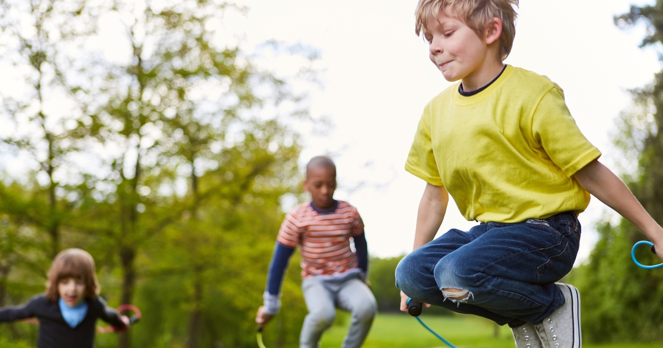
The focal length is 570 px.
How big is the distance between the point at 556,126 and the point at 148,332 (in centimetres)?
2601

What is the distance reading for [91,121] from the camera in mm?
12289

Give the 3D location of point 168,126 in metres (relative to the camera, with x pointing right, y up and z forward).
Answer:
(-3.78, 1.11, 13.20)

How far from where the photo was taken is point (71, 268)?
4004 millimetres

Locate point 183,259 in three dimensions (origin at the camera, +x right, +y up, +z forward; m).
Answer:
(-4.28, -2.47, 16.44)

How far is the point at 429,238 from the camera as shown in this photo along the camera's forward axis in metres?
2.37

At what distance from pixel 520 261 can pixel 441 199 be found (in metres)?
0.60

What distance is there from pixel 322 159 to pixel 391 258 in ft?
53.7

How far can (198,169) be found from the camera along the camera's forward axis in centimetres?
1470

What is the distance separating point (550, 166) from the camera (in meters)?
1.87

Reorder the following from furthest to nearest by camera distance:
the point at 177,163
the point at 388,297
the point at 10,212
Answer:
1. the point at 388,297
2. the point at 177,163
3. the point at 10,212

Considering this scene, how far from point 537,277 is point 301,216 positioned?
2297 mm

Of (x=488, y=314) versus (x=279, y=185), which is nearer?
(x=488, y=314)

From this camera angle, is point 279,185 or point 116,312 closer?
point 116,312

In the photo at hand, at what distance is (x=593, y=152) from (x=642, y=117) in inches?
826

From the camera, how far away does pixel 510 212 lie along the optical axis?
1913mm

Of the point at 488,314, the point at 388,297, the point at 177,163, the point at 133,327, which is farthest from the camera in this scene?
the point at 133,327

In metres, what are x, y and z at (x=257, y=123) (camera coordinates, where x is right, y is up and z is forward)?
(-1.92, 1.31, 14.76)

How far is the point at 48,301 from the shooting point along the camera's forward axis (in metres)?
4.02

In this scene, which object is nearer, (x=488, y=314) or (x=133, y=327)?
(x=488, y=314)

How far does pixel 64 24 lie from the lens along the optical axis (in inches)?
485

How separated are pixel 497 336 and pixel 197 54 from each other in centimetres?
2710

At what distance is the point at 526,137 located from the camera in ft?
6.14
